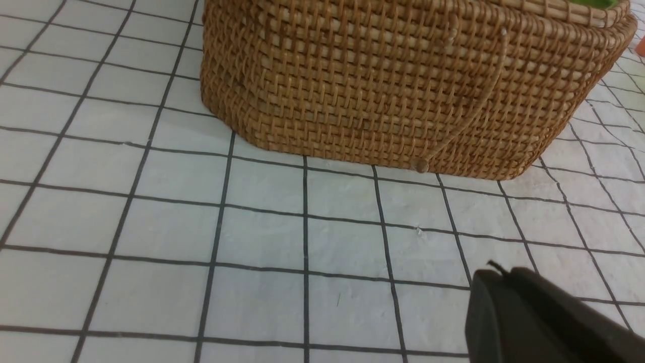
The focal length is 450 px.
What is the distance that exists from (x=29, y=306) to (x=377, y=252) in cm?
18.1

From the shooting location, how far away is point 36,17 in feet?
1.186

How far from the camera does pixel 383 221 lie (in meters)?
0.297

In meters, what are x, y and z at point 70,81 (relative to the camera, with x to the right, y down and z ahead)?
(-0.178, -0.073, 0.318)

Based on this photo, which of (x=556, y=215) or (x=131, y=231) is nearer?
(x=131, y=231)

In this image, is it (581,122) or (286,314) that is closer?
(286,314)

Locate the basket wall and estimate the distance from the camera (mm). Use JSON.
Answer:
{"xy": [383, 91], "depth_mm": 260}

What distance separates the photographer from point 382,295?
256 mm

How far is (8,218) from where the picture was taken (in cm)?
23.6

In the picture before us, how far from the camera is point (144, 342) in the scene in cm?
20.8

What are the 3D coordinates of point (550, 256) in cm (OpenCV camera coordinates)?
(15.3, 4.7, 31.2)

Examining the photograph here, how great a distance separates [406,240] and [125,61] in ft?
0.822

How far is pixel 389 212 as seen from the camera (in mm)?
304

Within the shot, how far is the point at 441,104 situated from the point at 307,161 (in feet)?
0.309

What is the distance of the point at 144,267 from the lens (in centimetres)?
23.4

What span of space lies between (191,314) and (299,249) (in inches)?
2.77

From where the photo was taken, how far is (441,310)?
0.848 feet

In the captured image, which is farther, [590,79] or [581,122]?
[581,122]
